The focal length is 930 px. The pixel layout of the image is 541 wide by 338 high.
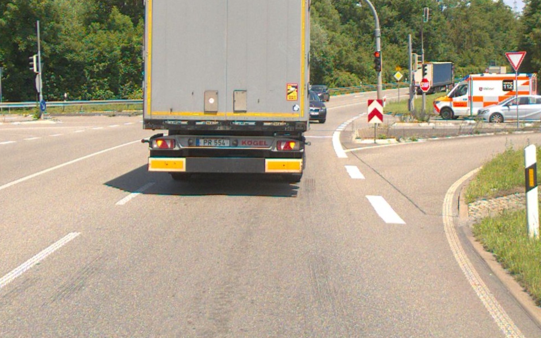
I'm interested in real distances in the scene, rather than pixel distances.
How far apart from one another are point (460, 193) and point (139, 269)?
7911mm

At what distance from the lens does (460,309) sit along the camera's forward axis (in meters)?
6.98

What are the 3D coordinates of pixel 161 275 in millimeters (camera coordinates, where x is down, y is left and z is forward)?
(889, 958, 8225)

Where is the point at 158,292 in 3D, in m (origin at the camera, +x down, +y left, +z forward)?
(0.95, 0.90, 7.53)

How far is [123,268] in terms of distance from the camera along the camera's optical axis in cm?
851

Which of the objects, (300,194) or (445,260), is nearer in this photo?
(445,260)

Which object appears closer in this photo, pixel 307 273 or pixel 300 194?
pixel 307 273

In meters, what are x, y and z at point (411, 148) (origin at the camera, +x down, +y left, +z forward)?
(-0.57, -4.16, 27.40)

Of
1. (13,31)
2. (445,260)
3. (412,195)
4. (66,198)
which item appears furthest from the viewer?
(13,31)

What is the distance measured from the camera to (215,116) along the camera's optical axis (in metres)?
14.0

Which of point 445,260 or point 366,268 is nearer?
point 366,268

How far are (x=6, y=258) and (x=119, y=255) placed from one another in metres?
1.07

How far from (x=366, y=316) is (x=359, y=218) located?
526 cm

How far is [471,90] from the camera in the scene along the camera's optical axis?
55548mm

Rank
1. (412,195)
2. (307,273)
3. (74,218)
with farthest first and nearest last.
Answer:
(412,195), (74,218), (307,273)

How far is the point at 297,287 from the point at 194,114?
6.66 m

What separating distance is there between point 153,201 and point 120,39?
61827mm

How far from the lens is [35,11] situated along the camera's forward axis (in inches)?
2526

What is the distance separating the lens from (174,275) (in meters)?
8.13

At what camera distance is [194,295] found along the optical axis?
732cm

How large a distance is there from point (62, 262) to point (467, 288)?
12.1 ft

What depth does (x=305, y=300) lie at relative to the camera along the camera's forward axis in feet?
23.6

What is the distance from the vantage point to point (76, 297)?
23.8 feet
